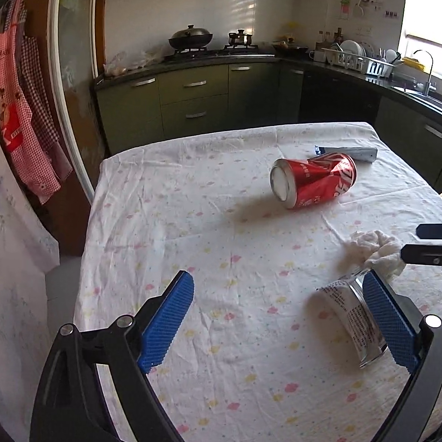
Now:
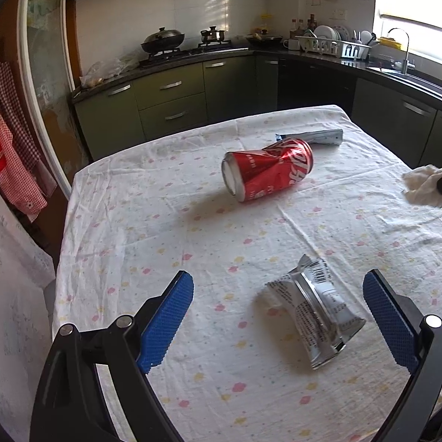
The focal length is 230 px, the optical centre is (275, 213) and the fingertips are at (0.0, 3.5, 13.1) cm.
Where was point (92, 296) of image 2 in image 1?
[126, 292]
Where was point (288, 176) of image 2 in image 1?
[334, 189]
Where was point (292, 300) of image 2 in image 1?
[345, 304]
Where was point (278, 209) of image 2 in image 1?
[323, 219]
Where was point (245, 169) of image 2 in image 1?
[300, 178]
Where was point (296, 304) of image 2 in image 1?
[349, 308]
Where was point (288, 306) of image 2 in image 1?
[340, 310]
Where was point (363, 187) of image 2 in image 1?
[396, 205]
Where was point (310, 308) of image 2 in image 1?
[364, 312]
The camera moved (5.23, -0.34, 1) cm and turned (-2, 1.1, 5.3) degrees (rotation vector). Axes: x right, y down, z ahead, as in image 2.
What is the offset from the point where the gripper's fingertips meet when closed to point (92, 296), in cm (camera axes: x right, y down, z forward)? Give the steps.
Same point in image 1: (126, 292)
Lens distortion: too large to triangulate
Depth ≈ 18.2 cm
Right of the camera ≈ -20.3 cm
Down from the camera ≈ 9.3 cm
From the fingertips = (right, down, depth) - fingertips = (-20.3, 9.3, 18.2) - (0.0, 3.5, 13.1) = (-20.3, 5.8, 5.1) cm
Would the fingertips close on that exact spot? no
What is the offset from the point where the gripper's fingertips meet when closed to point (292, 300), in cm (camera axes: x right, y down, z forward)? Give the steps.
Same point in image 1: (345, 304)
Lens distortion: too large to triangulate
Depth ≈ 18.4 cm
Right of the camera ≈ 1.5 cm
Down from the camera ≈ 7.4 cm
From the fingertips = (right, down, depth) - fingertips = (1.5, 7.4, 18.4) - (0.0, 3.5, 13.1) = (1.5, 3.9, 5.3) cm
Would the fingertips close on that exact spot? no
